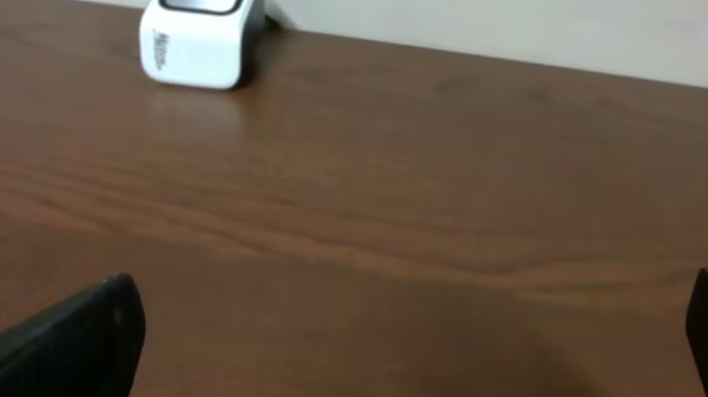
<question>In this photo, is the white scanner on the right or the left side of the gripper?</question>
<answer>left</answer>
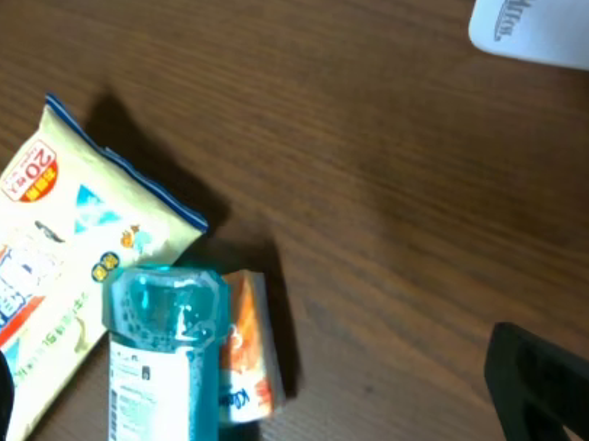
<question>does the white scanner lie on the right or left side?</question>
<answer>right</answer>
